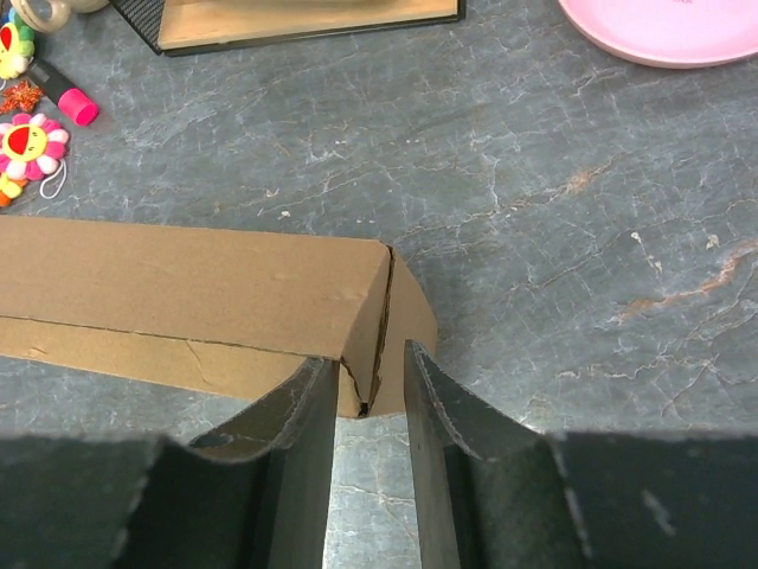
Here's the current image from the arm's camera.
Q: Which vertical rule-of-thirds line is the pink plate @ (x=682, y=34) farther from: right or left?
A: left
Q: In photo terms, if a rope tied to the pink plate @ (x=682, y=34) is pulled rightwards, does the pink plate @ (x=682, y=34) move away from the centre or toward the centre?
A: away from the centre
